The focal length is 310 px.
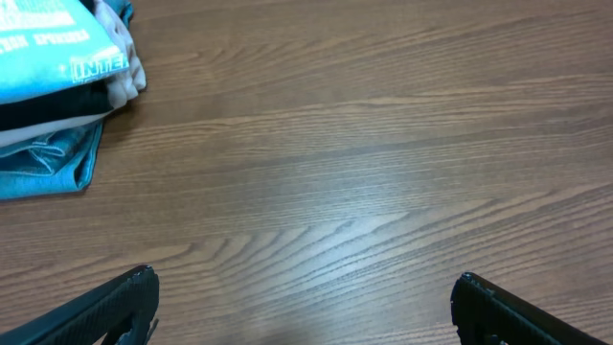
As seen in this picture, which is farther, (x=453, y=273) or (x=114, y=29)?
(x=114, y=29)

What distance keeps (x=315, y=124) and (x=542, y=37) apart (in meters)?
0.387

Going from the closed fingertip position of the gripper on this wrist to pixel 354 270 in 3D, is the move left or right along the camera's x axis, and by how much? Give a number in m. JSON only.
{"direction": "right", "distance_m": 0.052}

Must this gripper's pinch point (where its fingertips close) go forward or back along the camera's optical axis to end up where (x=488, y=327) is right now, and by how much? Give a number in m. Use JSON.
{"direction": "back", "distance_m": 0.017}

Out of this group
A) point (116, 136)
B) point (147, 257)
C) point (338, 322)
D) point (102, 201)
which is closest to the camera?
point (338, 322)

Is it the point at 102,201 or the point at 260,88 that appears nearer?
the point at 102,201

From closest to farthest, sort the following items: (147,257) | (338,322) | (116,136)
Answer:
(338,322) → (147,257) → (116,136)

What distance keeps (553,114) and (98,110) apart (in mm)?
567

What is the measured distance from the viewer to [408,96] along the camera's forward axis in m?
0.429

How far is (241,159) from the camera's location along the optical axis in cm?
38.9

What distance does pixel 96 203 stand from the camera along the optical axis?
36.4 cm

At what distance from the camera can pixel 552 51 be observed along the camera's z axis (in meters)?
0.465

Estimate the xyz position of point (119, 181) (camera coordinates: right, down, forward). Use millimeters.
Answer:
(-229, 10, 376)

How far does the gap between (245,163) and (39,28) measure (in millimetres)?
235

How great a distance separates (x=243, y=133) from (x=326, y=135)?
4.20 inches

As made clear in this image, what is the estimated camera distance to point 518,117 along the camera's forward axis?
1.367 ft

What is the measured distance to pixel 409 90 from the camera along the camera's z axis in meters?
0.433

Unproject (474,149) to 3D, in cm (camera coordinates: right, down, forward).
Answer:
(21.4, -3.0, 39.7)

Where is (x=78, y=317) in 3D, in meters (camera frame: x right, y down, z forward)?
(-0.047, 0.030, 0.063)

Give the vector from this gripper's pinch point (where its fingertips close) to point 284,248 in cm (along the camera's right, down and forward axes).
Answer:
(-2.4, 5.0, 25.0)

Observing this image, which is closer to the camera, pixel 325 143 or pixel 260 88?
pixel 325 143

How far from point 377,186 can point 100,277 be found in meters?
0.326

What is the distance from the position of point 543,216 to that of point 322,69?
33.6 cm

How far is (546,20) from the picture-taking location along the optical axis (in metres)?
0.491

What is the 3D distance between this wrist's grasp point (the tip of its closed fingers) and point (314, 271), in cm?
25.1

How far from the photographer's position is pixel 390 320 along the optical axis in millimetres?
317

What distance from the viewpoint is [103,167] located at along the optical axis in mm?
383
